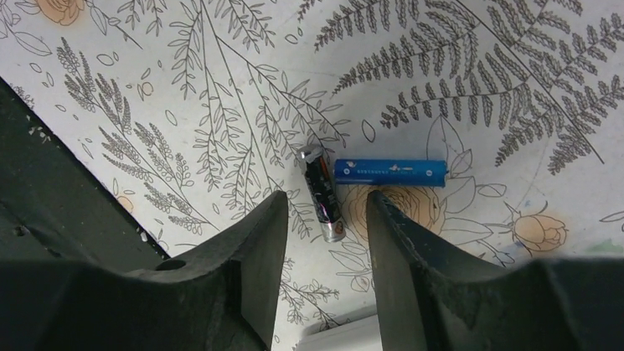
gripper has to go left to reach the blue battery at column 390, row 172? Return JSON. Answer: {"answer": false}
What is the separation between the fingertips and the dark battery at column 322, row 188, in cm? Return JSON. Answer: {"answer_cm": 0.6}
